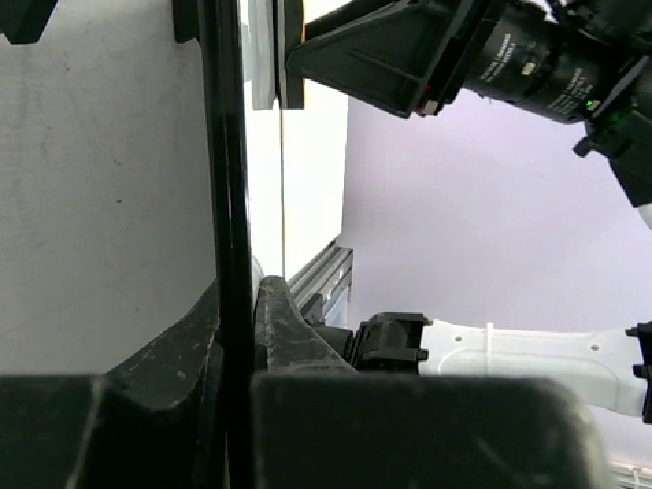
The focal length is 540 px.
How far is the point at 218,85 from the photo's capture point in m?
0.08

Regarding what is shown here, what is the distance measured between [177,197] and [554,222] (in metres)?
0.63

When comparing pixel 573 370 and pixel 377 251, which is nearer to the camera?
pixel 573 370

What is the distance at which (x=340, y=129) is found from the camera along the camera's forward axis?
2.470ft

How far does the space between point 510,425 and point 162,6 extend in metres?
0.31

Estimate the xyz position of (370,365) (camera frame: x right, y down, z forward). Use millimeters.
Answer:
(45, 124, 569)

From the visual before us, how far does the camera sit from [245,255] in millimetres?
90

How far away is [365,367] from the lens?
22.41 inches

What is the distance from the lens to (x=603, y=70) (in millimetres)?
357

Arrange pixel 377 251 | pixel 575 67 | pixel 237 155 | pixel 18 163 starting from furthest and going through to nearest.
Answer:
1. pixel 377 251
2. pixel 575 67
3. pixel 18 163
4. pixel 237 155

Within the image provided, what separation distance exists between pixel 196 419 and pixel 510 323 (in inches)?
33.55

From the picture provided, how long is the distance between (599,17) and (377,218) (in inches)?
21.33

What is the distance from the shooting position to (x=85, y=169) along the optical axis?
0.24 metres

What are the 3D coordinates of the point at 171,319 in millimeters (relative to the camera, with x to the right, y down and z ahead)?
(-100, 49, 344)

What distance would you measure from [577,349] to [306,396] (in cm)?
55.0

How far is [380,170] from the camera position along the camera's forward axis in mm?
836

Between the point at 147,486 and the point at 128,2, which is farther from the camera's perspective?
the point at 128,2

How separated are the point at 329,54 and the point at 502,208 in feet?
1.85

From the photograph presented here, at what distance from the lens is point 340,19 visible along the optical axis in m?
0.34

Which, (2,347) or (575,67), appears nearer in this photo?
(2,347)

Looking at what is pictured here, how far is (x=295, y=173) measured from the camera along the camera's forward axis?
56.4 cm

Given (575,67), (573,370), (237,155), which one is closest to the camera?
(237,155)

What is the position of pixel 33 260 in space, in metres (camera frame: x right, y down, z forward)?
(-0.125, 0.007, 0.218)
